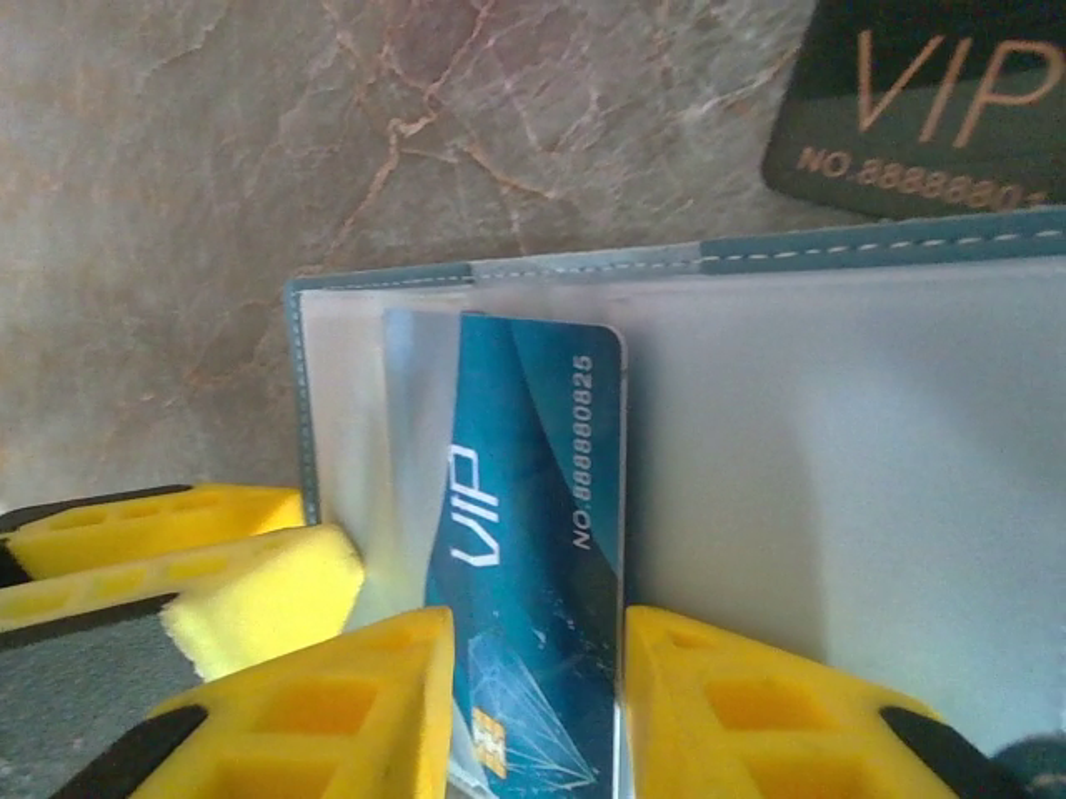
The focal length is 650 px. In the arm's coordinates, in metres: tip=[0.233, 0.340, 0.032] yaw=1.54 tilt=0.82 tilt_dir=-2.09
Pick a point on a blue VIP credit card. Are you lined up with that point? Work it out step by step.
Blue VIP credit card: pixel (527, 548)
Going straight down, the gripper lands at: (552, 633)
Gap right in the image ≈ -0.004 m
Gap up in the image ≈ 0.012 m
Image right, in the arm's axes = (cos(yaw), sin(yaw)) = (cos(1.54), sin(1.54)) = (0.031, 1.000)
Image up, in the arm's axes = (-sin(yaw), cos(yaw)) = (-1.000, 0.031)
Move = gap right * image right + gap up * image up = -0.004 * (0.031, 1.000) + 0.012 * (-1.000, 0.031) = (-0.012, -0.004) m
Goal = tip + move = (0.233, 0.340) + (-0.012, -0.004) = (0.221, 0.336) m
Length of the move = sqrt((-0.012)^2 + (-0.004)^2) = 0.013 m
Lined up (within 0.02 m)? 0.013 < 0.02, so yes
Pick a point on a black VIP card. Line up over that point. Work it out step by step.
Black VIP card: pixel (923, 109)
Going straight down, the gripper lands at: (552, 633)
Gap right in the image ≈ 0.041 m
Gap up in the image ≈ 0.068 m
Image right, in the arm's axes = (cos(yaw), sin(yaw)) = (cos(1.54), sin(1.54)) = (0.031, 1.000)
Image up, in the arm's axes = (-sin(yaw), cos(yaw)) = (-1.000, 0.031)
Move = gap right * image right + gap up * image up = 0.041 * (0.031, 1.000) + 0.068 * (-1.000, 0.031) = (-0.067, 0.043) m
Goal = tip + move = (0.233, 0.340) + (-0.067, 0.043) = (0.166, 0.383) m
Length of the move = sqrt((-0.067)^2 + 0.043^2) = 0.080 m
Lined up before the move (within 0.02 m)? 0.080 >= 0.02, so no
